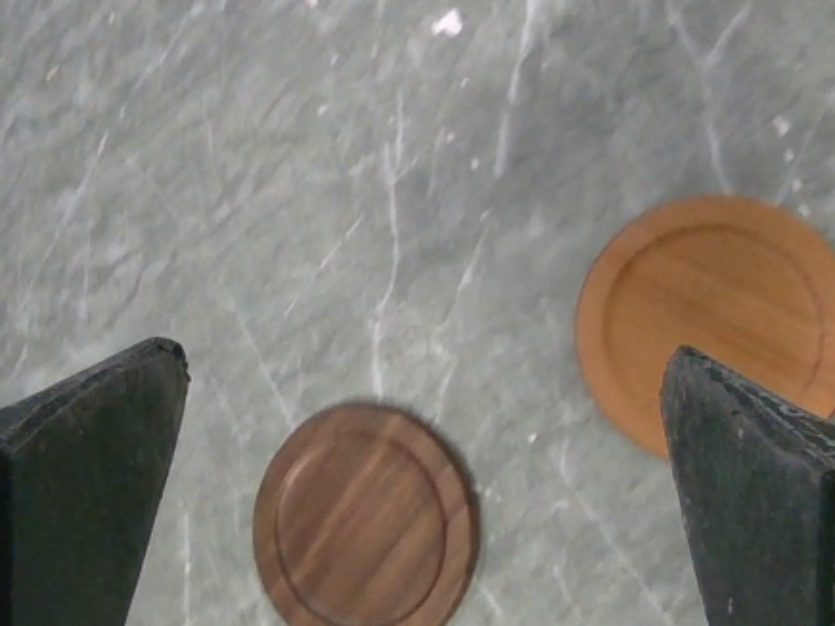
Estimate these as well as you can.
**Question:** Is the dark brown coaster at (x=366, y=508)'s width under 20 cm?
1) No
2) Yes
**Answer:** 2

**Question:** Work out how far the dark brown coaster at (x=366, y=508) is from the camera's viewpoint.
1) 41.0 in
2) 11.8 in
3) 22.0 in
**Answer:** 2

